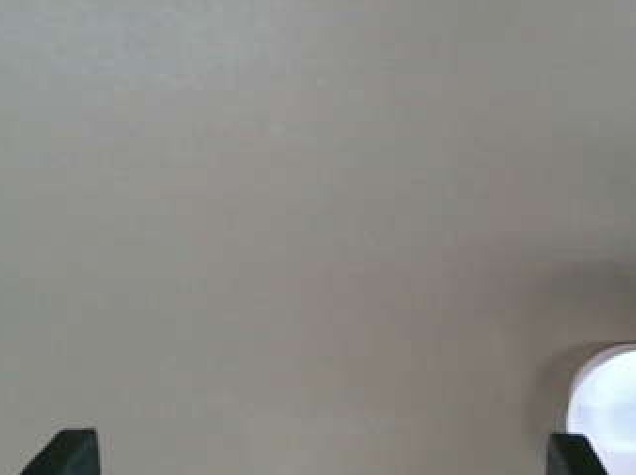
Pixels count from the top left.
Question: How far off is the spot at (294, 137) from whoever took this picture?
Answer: 59 centimetres

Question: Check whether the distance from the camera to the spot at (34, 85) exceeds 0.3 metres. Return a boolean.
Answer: true

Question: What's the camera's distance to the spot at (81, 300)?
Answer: 64 centimetres

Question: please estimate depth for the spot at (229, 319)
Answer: 63 centimetres

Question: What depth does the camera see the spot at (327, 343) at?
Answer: 63 centimetres

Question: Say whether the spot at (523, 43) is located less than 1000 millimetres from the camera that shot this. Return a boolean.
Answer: true

